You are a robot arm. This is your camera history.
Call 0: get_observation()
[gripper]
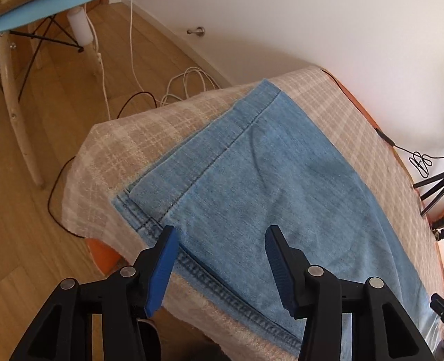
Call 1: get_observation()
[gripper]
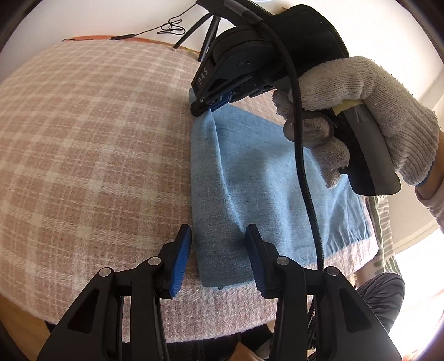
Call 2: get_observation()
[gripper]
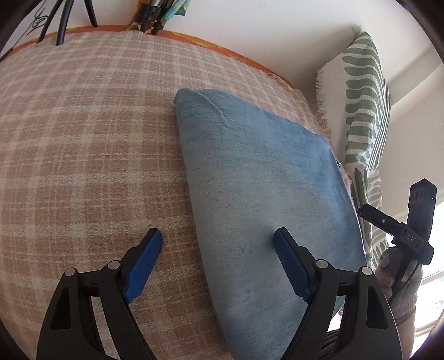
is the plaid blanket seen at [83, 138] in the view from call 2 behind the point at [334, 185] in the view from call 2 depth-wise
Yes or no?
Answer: no
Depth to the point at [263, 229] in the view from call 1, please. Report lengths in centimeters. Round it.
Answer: 15 centimetres
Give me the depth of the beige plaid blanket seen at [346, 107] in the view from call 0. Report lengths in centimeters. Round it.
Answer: 41 centimetres
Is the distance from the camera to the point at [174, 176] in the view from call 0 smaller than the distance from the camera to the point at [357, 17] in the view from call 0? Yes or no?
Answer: yes
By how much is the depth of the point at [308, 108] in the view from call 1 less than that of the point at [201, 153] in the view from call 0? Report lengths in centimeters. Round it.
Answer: 10 centimetres
